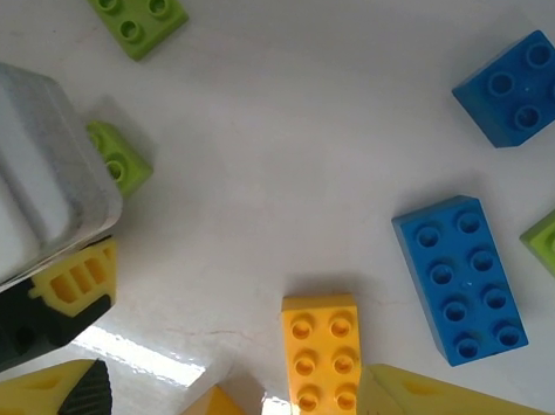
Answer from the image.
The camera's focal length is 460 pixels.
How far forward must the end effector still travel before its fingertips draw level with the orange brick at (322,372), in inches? Around 3.0 in.
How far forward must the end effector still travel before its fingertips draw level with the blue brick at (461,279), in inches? Around 3.3 in.
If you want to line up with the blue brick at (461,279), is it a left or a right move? Right.
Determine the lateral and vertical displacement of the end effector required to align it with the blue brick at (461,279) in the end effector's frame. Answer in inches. 3.6 in right; 1.3 in down.
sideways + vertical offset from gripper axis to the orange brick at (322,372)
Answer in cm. 3.9 cm right; 7.4 cm down.
